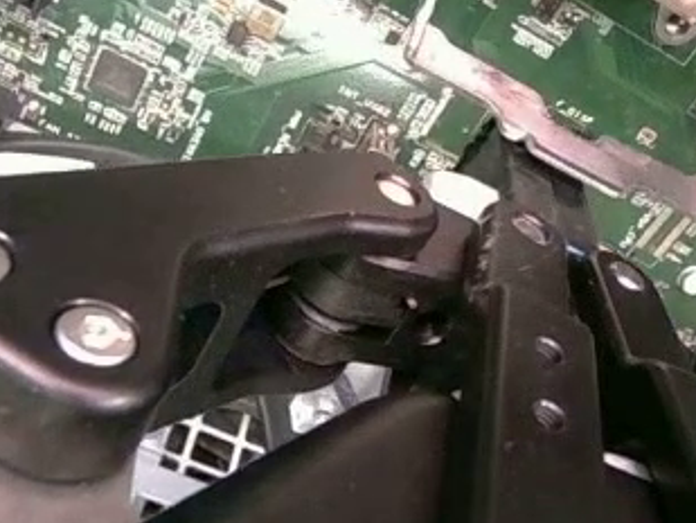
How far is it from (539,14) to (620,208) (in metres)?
0.054

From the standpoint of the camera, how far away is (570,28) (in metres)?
0.188

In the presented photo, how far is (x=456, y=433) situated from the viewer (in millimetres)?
82

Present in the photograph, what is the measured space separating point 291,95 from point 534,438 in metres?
0.140

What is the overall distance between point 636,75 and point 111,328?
5.97 inches

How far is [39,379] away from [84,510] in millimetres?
11

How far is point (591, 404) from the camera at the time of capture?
0.284 ft

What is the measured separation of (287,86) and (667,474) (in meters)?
0.138

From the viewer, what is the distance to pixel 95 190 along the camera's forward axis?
0.289 ft

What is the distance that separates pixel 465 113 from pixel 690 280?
0.242 ft

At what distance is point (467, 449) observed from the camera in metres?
0.077

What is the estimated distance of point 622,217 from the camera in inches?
8.40

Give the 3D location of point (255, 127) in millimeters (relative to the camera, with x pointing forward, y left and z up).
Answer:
(210, 21, 31)

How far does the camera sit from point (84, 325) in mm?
73

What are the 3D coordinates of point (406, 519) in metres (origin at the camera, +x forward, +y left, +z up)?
(0.073, -0.005, -0.021)

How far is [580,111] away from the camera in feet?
0.652

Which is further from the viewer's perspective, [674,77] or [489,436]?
[674,77]

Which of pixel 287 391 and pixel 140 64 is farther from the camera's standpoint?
pixel 140 64

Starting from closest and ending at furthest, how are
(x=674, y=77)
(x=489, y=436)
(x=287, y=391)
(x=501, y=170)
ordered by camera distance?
(x=489, y=436) < (x=287, y=391) < (x=501, y=170) < (x=674, y=77)

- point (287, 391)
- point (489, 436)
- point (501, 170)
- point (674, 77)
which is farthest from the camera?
point (674, 77)

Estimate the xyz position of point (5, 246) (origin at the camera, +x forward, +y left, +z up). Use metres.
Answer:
(0.077, 0.028, 0.001)

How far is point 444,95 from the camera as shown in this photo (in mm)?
200
